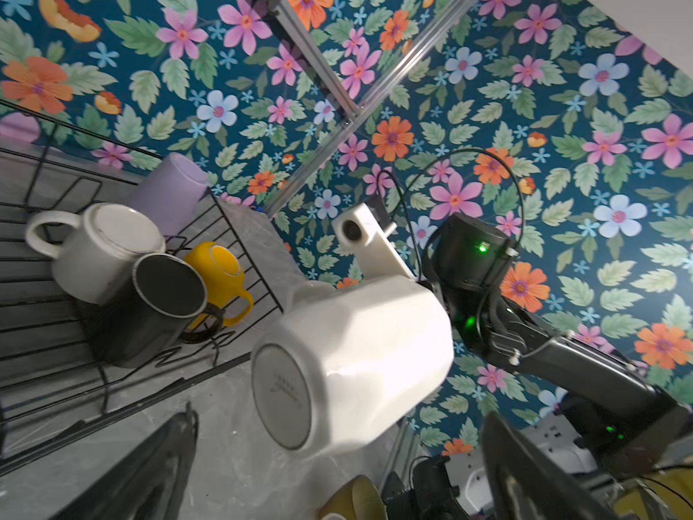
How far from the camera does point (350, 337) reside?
0.140m

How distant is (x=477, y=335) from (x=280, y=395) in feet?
0.796

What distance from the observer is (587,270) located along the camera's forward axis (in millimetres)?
676

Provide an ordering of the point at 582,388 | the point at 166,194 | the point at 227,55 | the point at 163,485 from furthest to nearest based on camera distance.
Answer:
the point at 227,55
the point at 166,194
the point at 582,388
the point at 163,485

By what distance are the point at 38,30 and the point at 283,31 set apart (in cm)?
36.3

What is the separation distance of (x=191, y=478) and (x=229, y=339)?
0.198 m

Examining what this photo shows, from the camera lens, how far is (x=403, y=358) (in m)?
0.153

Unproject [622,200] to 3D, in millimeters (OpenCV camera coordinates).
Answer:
(606, -121, 655)

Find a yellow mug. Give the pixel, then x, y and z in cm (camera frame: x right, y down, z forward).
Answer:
[214,270], at (-17.2, 1.2, 37.0)

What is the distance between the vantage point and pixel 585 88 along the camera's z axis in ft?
2.245

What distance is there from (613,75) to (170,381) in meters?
1.023

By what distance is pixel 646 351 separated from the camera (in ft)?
2.087

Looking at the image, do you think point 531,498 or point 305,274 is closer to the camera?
point 531,498

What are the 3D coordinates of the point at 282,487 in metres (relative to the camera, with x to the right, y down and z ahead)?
(-0.090, 0.297, 0.399)

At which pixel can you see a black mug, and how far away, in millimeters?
[155, 306], 272 millimeters

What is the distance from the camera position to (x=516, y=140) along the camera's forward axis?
0.734m

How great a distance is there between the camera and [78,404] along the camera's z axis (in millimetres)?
280

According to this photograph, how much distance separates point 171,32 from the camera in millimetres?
452

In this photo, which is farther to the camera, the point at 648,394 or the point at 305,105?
the point at 305,105
